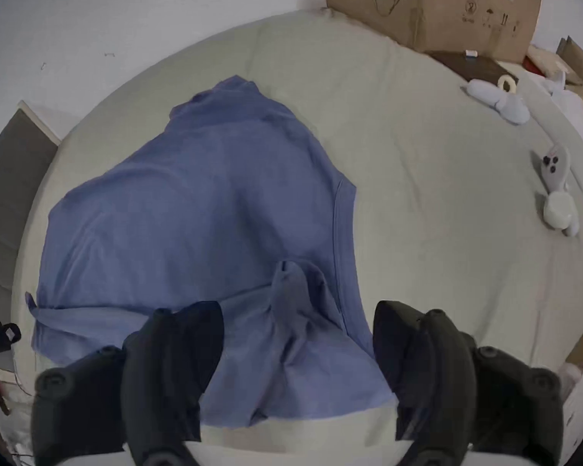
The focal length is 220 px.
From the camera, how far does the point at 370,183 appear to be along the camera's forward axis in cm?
21.1

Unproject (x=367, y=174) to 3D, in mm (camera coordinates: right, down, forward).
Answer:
(80, -61, 215)

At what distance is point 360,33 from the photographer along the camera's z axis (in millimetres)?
370

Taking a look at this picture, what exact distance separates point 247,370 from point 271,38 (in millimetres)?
689

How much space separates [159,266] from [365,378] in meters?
0.235

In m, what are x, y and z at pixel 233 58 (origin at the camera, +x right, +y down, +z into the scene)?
(-0.143, -0.415, 0.398)

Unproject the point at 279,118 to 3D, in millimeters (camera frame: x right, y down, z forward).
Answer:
(-18, -157, 271)

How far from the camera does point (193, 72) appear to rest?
419mm

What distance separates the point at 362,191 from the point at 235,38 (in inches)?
26.69

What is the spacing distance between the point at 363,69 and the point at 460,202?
0.284 metres

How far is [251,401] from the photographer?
151mm

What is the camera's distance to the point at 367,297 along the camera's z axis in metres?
0.172

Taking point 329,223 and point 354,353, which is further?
point 329,223

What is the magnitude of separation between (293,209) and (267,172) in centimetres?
5.7

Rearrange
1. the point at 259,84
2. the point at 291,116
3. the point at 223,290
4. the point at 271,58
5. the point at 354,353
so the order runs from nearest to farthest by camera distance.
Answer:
the point at 354,353 < the point at 223,290 < the point at 291,116 < the point at 259,84 < the point at 271,58

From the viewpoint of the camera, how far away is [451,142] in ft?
0.692

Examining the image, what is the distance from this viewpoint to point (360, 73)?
0.948ft

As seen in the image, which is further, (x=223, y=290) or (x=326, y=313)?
(x=223, y=290)

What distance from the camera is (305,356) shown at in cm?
16.6

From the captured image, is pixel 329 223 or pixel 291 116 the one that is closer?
pixel 329 223

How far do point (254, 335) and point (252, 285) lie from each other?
0.045 metres

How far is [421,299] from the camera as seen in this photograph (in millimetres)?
162

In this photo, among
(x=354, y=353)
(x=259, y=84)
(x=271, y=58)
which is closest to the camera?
(x=354, y=353)
